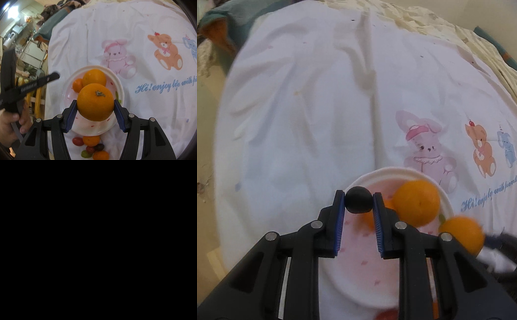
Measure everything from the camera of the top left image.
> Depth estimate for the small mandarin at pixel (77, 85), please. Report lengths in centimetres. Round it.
21 centimetres
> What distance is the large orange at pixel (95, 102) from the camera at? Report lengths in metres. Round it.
0.10 metres
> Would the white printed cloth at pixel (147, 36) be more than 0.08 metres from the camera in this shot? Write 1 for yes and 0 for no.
1
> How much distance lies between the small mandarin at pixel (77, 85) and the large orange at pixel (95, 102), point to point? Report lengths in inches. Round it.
5 inches
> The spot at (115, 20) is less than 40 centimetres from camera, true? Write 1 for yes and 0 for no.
1
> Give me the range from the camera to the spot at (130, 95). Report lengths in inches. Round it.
6 inches
